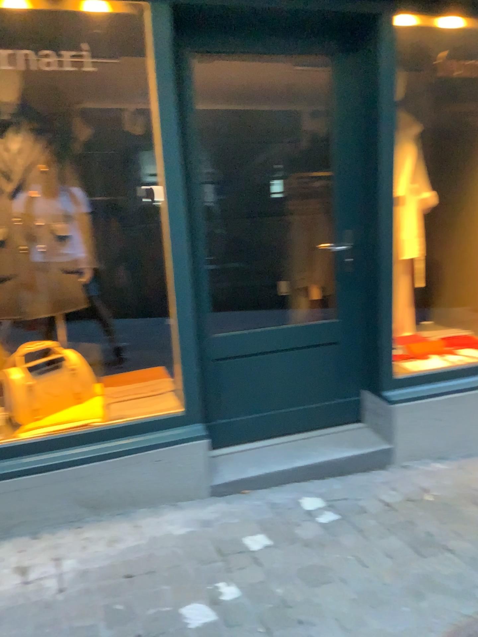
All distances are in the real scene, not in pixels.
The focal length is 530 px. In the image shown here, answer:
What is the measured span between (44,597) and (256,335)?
4.49 ft

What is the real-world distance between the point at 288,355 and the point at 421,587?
1174 millimetres

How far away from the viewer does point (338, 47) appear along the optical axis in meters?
2.40

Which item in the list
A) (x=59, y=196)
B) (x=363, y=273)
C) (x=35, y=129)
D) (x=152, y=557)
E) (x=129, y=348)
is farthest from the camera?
(x=129, y=348)

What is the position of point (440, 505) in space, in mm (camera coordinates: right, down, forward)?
(851, 813, 2211)

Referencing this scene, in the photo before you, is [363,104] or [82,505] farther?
[363,104]

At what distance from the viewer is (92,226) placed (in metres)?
2.15

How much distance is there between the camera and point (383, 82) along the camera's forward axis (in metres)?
2.34

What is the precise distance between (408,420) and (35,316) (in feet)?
6.04

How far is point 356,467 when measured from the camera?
2.50 metres

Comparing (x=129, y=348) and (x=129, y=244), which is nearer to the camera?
(x=129, y=244)

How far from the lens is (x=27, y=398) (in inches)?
91.6

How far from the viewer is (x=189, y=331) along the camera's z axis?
7.42 ft

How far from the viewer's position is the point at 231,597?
1700 millimetres

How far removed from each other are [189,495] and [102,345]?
0.89 metres

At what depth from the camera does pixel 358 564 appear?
184cm

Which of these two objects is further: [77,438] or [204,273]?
[204,273]

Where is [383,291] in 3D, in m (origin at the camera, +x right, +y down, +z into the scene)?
(0.70, -0.10, 2.55)

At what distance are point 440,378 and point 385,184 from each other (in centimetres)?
100

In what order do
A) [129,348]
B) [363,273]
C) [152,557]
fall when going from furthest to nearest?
[129,348] > [363,273] > [152,557]

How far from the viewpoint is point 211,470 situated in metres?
2.40

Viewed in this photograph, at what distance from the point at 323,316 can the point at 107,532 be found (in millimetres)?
1438

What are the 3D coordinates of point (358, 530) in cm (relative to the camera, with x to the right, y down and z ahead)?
(47, 85, 205)
